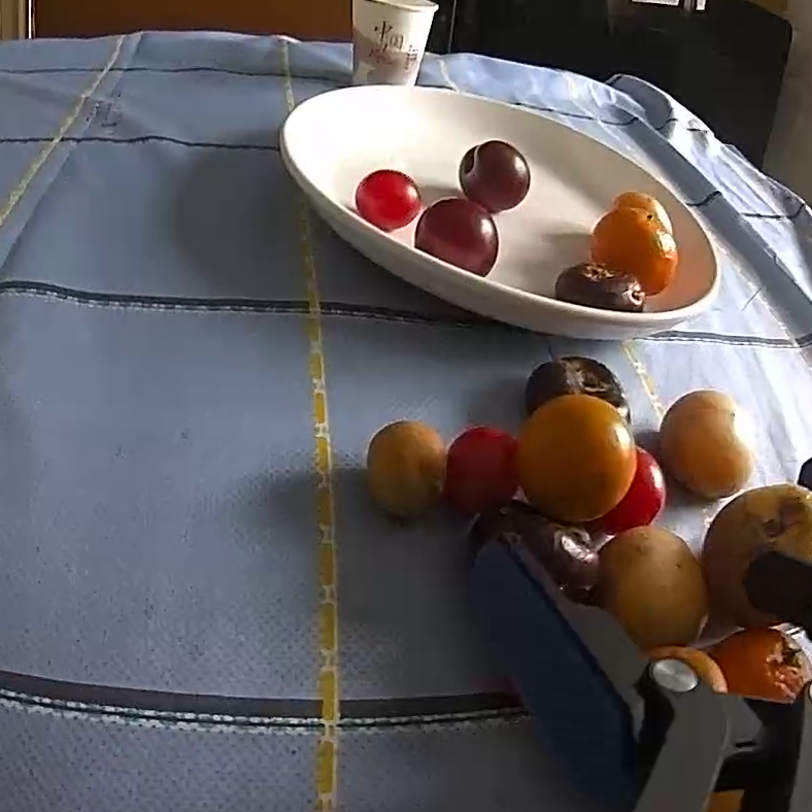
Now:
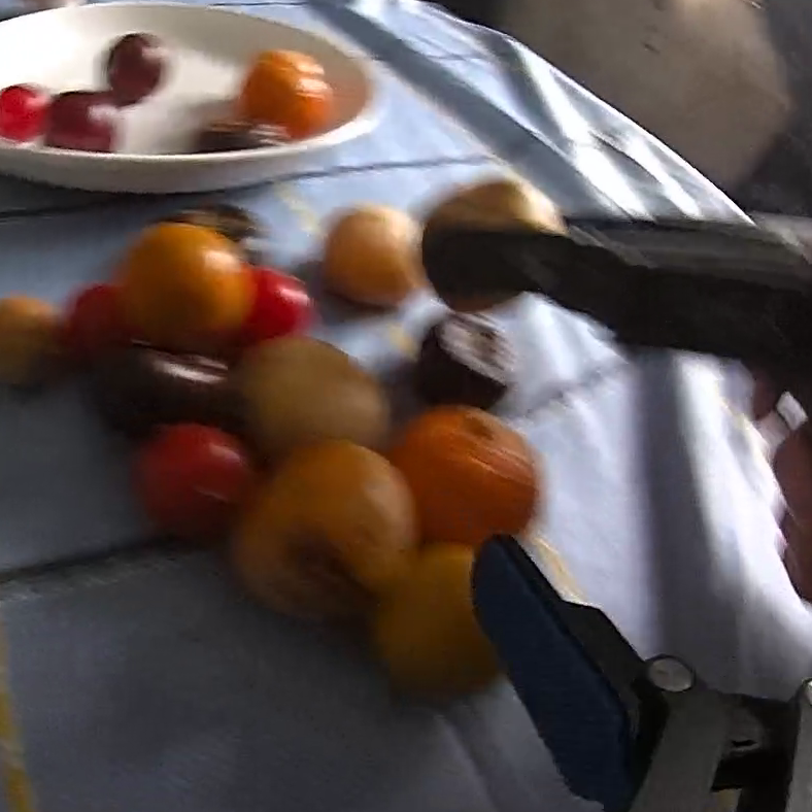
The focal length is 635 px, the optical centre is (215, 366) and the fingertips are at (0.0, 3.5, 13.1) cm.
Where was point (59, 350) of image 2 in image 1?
[441, 488]
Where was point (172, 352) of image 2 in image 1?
[555, 521]
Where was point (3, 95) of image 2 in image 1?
[374, 178]
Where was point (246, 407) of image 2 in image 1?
[608, 589]
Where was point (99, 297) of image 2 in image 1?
[487, 443]
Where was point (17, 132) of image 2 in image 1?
[390, 223]
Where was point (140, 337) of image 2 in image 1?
[523, 495]
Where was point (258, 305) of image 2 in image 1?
[632, 487]
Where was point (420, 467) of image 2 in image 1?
[740, 678]
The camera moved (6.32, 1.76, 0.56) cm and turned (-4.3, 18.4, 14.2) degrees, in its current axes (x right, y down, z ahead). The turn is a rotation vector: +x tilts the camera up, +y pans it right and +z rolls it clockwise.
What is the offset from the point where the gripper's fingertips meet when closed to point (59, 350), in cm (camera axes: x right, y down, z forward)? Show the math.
Match in image 1: (441, 488)
Lens distortion: too large to triangulate
Depth by eye ≈ 19.5 cm
Right of the camera = (x - centre x) × depth / focal length = (59 - 215) × 19.5 / 635 = -4.8 cm
Down from the camera = (y - centre y) × depth / focal length = (350 - 366) × 19.5 / 635 = -0.5 cm
From the fingertips = (right, down, depth) - fingertips = (-4.8, -0.5, 19.5) - (0.0, 3.5, 13.1) = (-4.8, -4.0, 6.4) cm
Is that point where the fingertips would close? no
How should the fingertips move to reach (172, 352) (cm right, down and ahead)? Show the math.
Match in image 1: (555, 521)
Lens distortion: too large to triangulate
Depth by eye ≈ 18.2 cm
Right of the camera = (x - centre x) × depth / focal length = (172 - 215) × 18.2 / 635 = -1.2 cm
Down from the camera = (y - centre y) × depth / focal length = (352 - 366) × 18.2 / 635 = -0.4 cm
From the fingertips = (right, down, depth) - fingertips = (-1.2, -0.4, 18.2) - (0.0, 3.5, 13.1) = (-1.2, -3.9, 5.1) cm
Is that point where the fingertips would close? no
